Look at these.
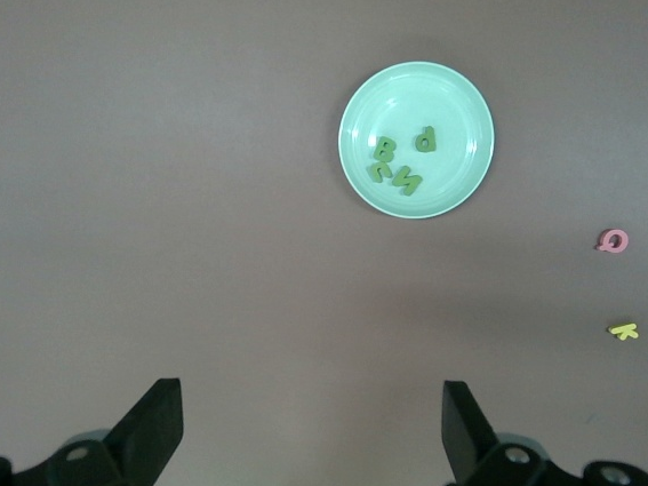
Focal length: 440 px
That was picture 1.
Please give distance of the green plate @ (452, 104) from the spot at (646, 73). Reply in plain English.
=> Roughly 250 millimeters in a straight line.
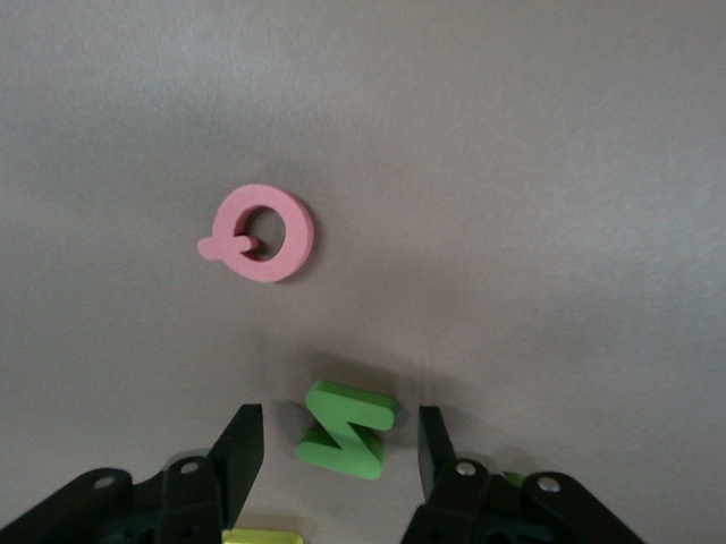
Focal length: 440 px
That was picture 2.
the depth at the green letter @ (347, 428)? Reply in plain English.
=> The depth is 153 millimeters.
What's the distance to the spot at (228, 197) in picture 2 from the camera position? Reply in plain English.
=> Somewhere near 143 millimeters.
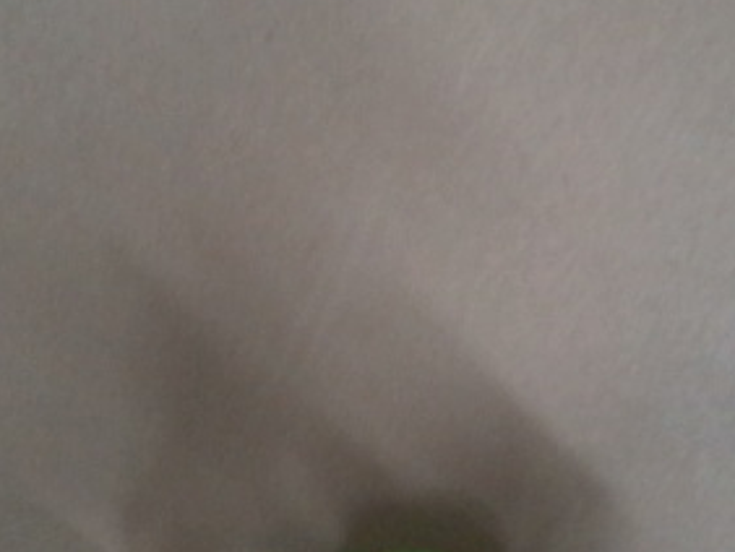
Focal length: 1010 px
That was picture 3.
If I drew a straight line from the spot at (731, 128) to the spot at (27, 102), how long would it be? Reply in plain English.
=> Estimated: 98 millimeters.
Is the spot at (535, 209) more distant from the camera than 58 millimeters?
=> Yes.
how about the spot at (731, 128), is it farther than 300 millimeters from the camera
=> No.
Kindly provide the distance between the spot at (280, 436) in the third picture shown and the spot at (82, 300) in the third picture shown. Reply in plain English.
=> Somewhere around 35 millimeters.
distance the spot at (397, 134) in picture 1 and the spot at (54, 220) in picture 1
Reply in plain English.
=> approx 512 millimeters
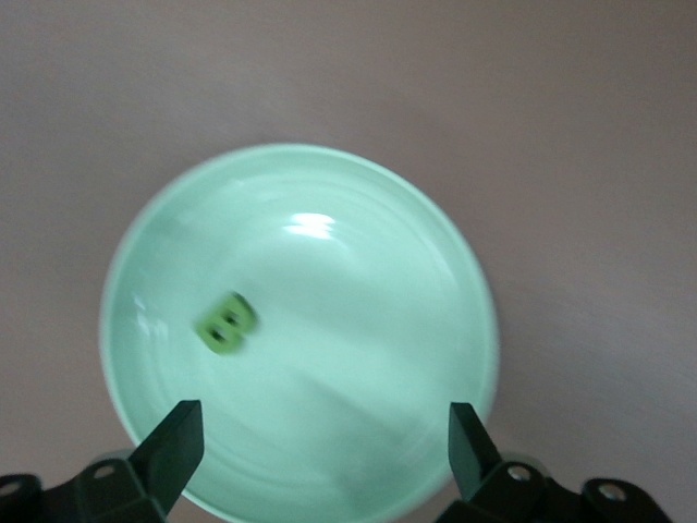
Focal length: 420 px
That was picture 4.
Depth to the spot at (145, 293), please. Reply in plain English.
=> Somewhere near 227 millimeters.
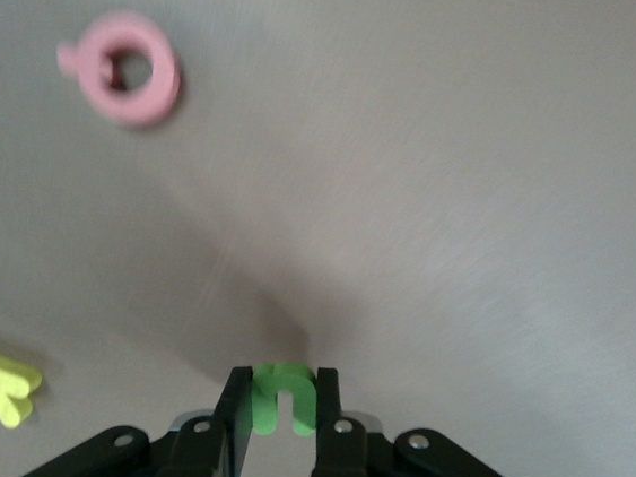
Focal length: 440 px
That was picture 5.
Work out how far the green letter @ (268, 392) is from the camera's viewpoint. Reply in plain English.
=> About 147 millimeters from the camera.
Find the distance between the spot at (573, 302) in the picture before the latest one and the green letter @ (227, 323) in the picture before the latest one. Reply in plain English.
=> They're about 185 millimeters apart.
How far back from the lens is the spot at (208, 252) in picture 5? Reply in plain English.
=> It's roughly 160 millimeters from the lens.
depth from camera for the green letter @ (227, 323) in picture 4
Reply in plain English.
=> It's about 228 millimeters away.
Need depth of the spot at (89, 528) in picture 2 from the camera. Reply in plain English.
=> The camera is 95 millimeters from the spot at (89, 528) in picture 2.
